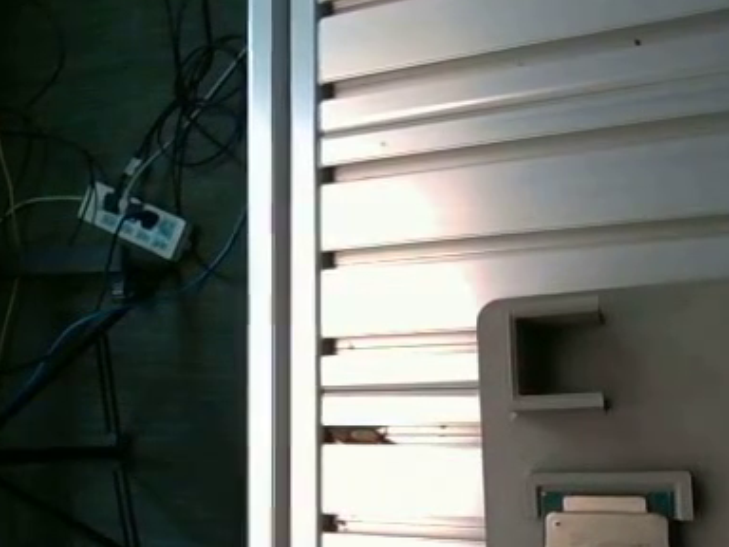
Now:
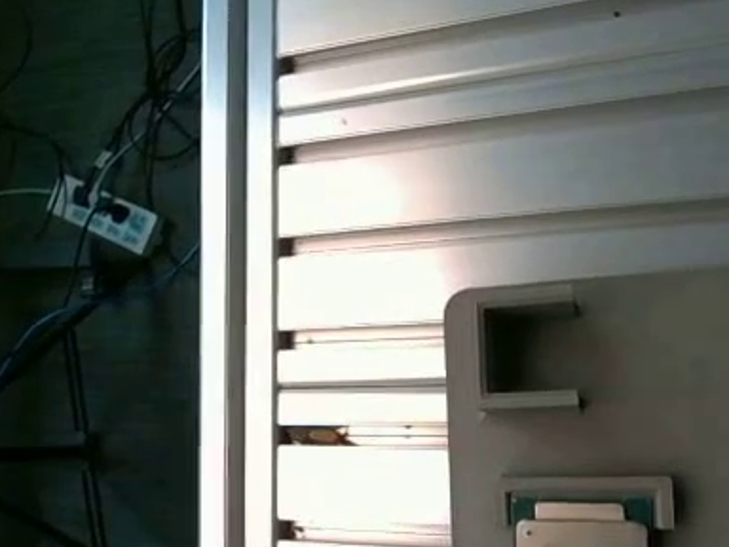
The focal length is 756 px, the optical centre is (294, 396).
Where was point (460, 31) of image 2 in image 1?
[491, 59]
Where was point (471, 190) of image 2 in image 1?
[503, 207]
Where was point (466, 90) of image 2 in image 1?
[497, 113]
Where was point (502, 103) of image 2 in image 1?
[530, 126]
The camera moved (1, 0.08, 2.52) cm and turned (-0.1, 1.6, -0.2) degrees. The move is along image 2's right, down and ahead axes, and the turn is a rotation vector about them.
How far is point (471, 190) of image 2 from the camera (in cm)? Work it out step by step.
Same point in image 1: (503, 207)
Lens distortion: small
Corrected for the turn = (503, 207) rotated by (0.1, -1.6, 0.2) degrees = (481, 208)
Parallax in y = 208 - 190 = 18 px
Pixels from centre = 208 - 396 = -188 px
Depth = (focal length · move down - pixels from centre · move ahead) / parallax = (756 · 0.08 - (-188) · 2.52) / 18 = (60.48 - (-473.76)) / 18 = 534.24 / 18 = 29.7 cm
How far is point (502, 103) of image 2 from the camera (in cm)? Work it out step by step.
Same point in image 1: (530, 126)
Lens distortion: small
Corrected for the turn = (530, 126) rotated by (0.1, -1.6, 0.2) degrees = (508, 128)
Parallax in y = 128 - 103 = 25 px
Pixels from centre = 128 - 396 = -268 px
Depth = (focal length · move down - pixels from centre · move ahead) / parallax = (756 · 0.08 - (-268) · 2.52) / 25 = (60.48 - (-675.36)) / 25 = 735.84 / 25 = 29.4 cm
